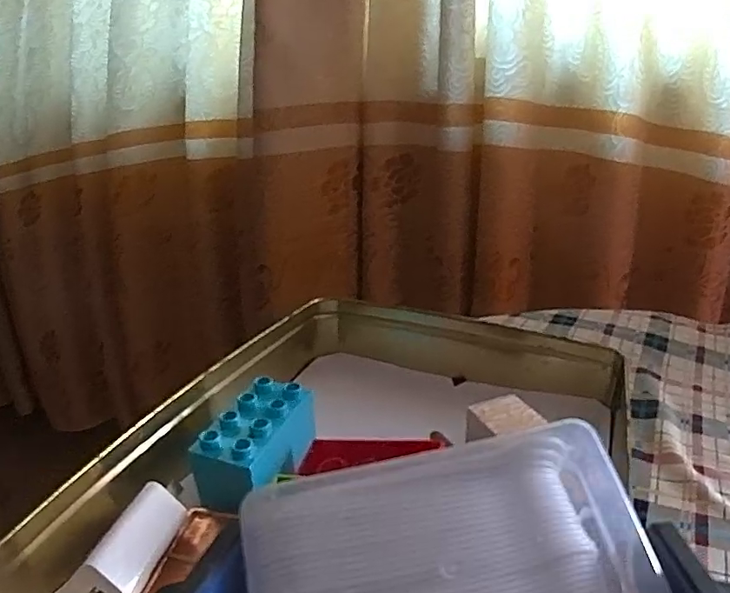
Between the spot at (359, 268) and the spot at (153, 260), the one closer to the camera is the spot at (359, 268).
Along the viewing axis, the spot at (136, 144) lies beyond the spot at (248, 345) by 62.8cm.
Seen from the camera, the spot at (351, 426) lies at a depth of 28.6cm.
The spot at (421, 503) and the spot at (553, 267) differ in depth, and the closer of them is the spot at (421, 503).
